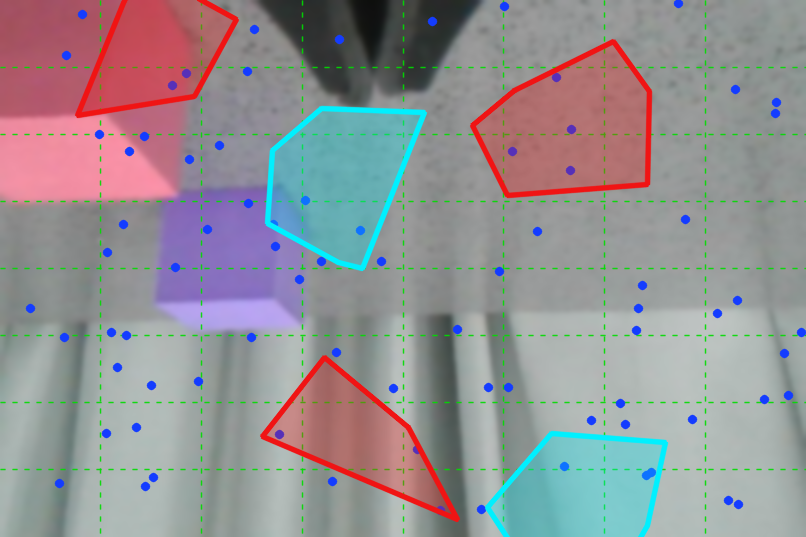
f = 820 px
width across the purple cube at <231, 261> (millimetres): 79
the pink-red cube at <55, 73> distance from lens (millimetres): 232
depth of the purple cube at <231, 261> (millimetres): 406
